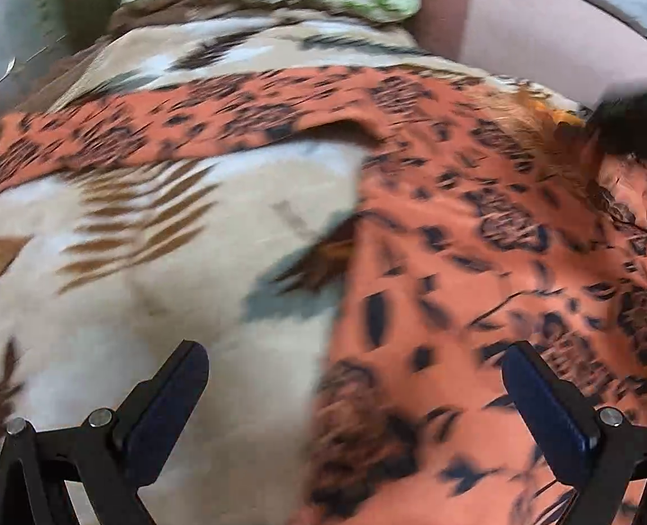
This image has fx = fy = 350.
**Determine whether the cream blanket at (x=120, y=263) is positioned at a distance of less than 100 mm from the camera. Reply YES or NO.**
NO

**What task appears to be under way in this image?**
The gripper appears to be handling or arranging a piece of fabric.

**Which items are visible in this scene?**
Orange floral fabric, cream leaf-print cloth, pinkish padded surface, black gripper fingers.

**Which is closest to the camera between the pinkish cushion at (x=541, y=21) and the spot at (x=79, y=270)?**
the spot at (x=79, y=270)

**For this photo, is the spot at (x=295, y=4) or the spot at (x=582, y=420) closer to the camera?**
the spot at (x=582, y=420)

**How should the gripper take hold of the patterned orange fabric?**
Pinch an edge gently.

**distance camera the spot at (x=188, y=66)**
~362 mm

